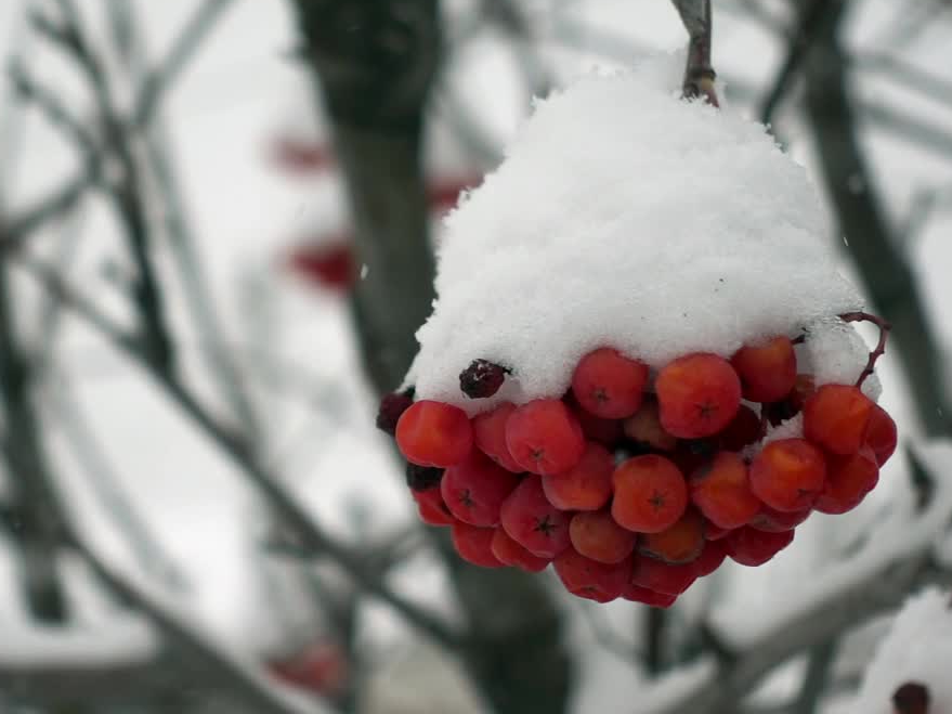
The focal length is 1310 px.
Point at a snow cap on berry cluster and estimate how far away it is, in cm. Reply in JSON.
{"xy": [626, 241], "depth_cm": 15.4}
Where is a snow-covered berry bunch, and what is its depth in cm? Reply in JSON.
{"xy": [640, 352], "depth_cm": 15.0}
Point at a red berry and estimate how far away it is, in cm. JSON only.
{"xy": [696, 394], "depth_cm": 14.1}
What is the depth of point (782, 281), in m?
0.150
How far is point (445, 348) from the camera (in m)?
0.159
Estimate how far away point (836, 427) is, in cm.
14.5
